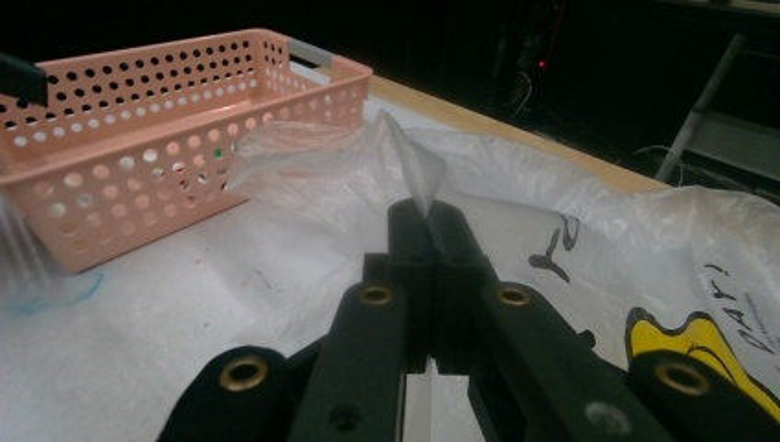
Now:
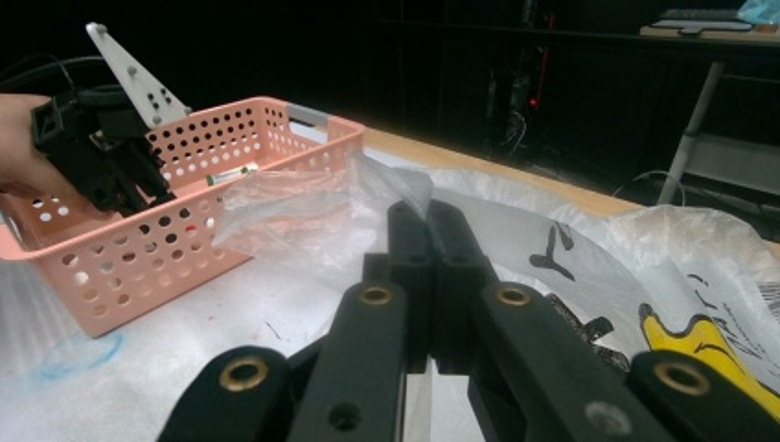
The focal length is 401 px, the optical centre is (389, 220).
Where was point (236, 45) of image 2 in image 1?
out of view
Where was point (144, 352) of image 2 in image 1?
[126, 292]
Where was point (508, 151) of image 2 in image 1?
[510, 114]
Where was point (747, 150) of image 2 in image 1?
[753, 131]
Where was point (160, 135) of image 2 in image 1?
[148, 61]
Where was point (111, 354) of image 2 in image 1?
[91, 292]
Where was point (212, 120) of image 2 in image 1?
[205, 50]
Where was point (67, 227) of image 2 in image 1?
[43, 153]
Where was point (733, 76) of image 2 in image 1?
[751, 52]
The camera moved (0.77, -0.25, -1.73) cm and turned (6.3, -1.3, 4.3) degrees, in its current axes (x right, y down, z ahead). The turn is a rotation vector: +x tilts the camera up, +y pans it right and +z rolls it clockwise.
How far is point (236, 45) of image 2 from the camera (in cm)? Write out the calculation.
In image 1: out of view, so can't triangulate
Depth: about 103.4 cm
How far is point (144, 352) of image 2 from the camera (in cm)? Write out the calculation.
In image 1: (126, 292)
Lens distortion: small
Without the rotation = (126, 292) rotated by (-6.3, 1.3, -4.3) degrees = (139, 357)
Parallax in x = 139 - 144 = -5 px, too small to triangulate
Depth: about 27.5 cm
